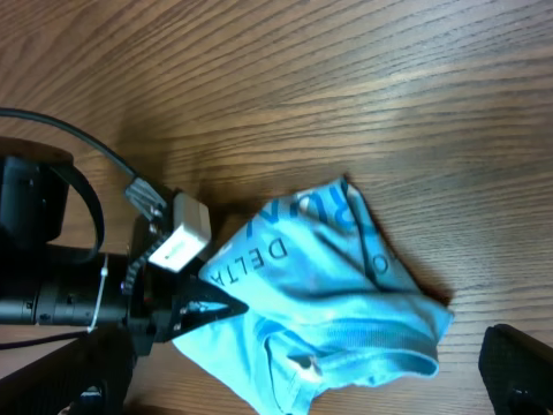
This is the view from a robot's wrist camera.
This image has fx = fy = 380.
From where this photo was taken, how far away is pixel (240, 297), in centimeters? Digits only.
30.4
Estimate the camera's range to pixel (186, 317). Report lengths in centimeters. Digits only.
30.9
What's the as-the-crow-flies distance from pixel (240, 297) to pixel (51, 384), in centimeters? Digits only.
23.8
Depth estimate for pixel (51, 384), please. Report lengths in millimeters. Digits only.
69
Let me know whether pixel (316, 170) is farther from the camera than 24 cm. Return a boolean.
True
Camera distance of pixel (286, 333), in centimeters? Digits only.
30.5
